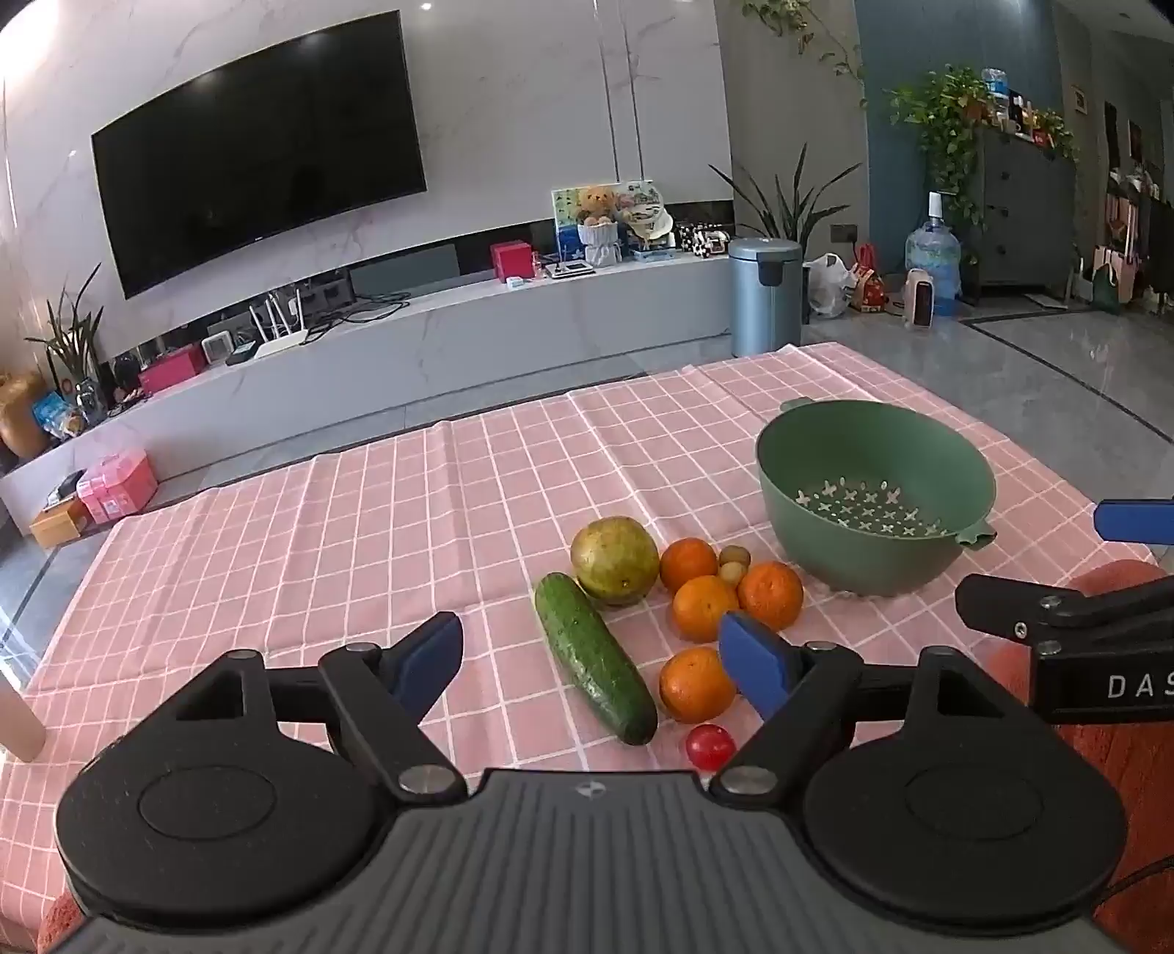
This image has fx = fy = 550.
Question: Can you estimate how wide the large yellow-green fruit at <615, 560> actually is? Give it in cm. Tell me briefly.
Answer: For the large yellow-green fruit at <615, 560>, the width is 5.9cm.

Question: How broad is the cucumber at <595, 657>? Give it in cm. Tell me briefly.
Answer: The cucumber at <595, 657> measures 3.8cm across.

Question: Next, the distance between the red cherry tomato at <710, 745> and the tablecloth at <331, 529>. Give it in cm. Use a full sentence.
Answer: The estimated distance from the tablecloth at <331, 529> to the red cherry tomato at <710, 745> is 43.0cm.

Question: Depth of the cucumber at <595, 657> from the viewer? Give it in cm. Use a full sentence.
Answer: The photo places the cucumber at <595, 657> at a depth of 32.2cm.

Question: Estimate, in the real 3D scene, the distance from the green colander at <874, 470> to the cucumber at <595, 657>. Give it in cm. Use a full sentence.
Answer: The green colander at <874, 470> and the cucumber at <595, 657> are 31.8cm apart.

